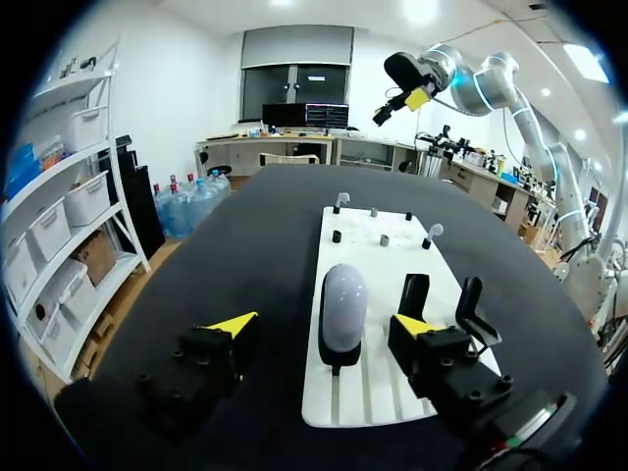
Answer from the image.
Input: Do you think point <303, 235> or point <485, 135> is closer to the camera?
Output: Point <303, 235>
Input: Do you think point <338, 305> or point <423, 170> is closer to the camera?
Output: Point <338, 305>
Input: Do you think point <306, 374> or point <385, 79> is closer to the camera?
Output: Point <306, 374>
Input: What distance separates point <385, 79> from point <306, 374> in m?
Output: Approx. 3.14m
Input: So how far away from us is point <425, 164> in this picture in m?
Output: Approx. 2.29m
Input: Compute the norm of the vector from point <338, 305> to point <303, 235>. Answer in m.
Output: Approx. 0.18m
